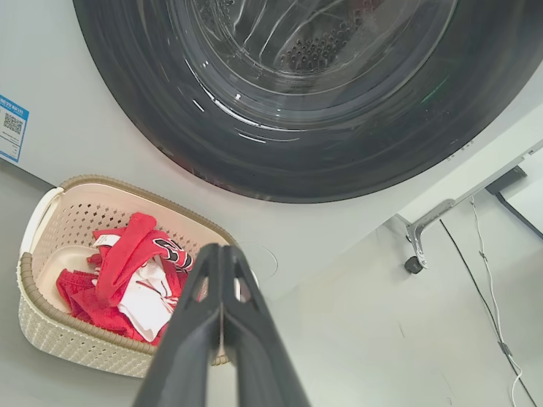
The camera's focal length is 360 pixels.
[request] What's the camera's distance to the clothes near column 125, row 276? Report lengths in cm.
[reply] That's 38.3 cm.
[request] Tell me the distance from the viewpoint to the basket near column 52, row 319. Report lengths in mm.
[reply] Somewhere near 310 mm.
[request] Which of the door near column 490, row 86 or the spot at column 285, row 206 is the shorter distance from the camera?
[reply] The door near column 490, row 86.
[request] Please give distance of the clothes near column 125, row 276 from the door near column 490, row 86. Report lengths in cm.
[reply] roughly 44.3 cm
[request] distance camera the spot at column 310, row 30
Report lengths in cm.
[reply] Roughly 42.5 cm.
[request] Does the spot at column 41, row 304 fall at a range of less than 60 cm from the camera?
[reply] yes
